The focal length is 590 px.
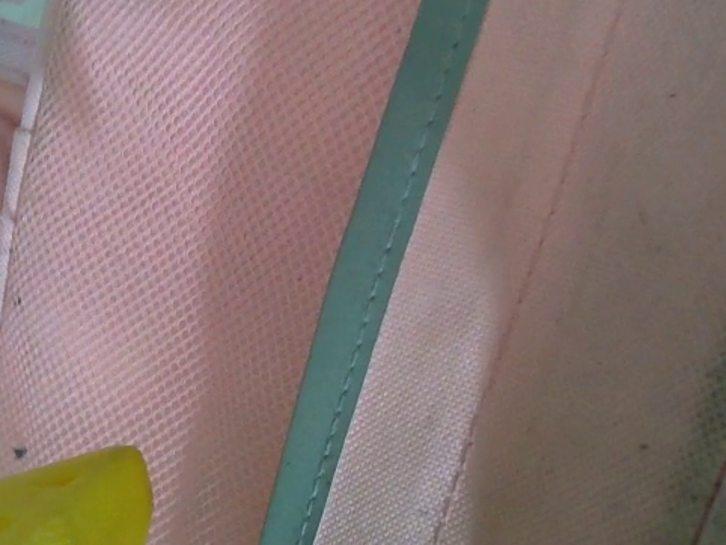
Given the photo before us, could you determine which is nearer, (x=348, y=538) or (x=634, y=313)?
(x=634, y=313)

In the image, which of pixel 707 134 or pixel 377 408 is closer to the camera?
pixel 707 134

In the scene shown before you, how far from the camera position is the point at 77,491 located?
0.253 ft

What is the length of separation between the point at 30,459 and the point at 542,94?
0.466 feet

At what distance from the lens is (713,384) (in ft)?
0.222

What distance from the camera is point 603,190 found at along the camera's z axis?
0.079 m

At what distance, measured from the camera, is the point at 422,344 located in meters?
0.093

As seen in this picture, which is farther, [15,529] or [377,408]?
[377,408]

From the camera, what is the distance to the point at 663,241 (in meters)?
0.073

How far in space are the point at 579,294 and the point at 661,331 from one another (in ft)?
0.038

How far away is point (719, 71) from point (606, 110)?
0.014 metres

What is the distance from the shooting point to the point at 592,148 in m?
0.081

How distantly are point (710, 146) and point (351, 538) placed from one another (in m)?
0.080

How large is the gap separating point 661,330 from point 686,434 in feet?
0.041

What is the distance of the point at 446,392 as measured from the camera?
92 millimetres

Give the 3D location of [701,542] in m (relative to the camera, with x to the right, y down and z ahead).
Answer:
(0.040, 0.032, 0.070)

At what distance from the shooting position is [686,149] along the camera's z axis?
7.3cm

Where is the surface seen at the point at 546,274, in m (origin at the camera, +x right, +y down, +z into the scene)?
(0.026, 0.000, 0.084)

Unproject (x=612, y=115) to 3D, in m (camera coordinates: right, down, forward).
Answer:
(0.034, -0.021, 0.079)

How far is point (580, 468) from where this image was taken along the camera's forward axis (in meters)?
0.078
